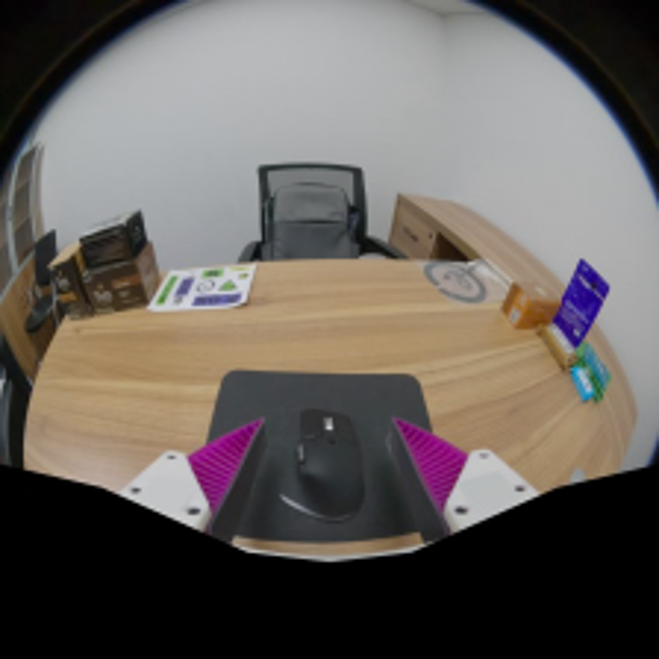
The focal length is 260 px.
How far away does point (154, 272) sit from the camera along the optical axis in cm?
41.5

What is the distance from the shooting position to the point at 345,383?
0.314 meters

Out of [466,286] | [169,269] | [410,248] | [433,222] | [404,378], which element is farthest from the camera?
[169,269]

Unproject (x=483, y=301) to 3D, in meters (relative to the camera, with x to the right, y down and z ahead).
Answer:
(0.340, -0.059, 0.495)

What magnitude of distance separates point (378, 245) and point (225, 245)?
1.063 metres

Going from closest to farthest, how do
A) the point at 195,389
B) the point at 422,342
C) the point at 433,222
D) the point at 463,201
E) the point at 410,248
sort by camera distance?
the point at 195,389
the point at 422,342
the point at 433,222
the point at 410,248
the point at 463,201

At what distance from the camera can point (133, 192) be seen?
3.580ft

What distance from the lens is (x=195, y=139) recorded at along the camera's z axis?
3.333 feet

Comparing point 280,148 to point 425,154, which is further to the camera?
point 425,154

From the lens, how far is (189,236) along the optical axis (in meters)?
1.434

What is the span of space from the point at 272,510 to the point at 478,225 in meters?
1.256

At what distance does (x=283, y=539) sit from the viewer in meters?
0.172

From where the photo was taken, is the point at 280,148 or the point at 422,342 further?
the point at 280,148

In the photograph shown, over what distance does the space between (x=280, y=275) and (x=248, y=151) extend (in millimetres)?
1195

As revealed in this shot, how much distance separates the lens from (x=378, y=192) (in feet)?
4.847

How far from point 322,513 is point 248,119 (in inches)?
64.62

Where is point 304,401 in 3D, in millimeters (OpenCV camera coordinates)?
(-29, 85, 291)

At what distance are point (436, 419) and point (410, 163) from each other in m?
1.633

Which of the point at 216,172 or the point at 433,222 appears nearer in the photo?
the point at 433,222

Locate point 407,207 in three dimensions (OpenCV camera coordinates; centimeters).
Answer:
(37.9, -59.1, 112.1)

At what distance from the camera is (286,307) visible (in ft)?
1.367

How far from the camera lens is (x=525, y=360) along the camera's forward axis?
371 mm

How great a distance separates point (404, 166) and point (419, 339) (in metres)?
1.478
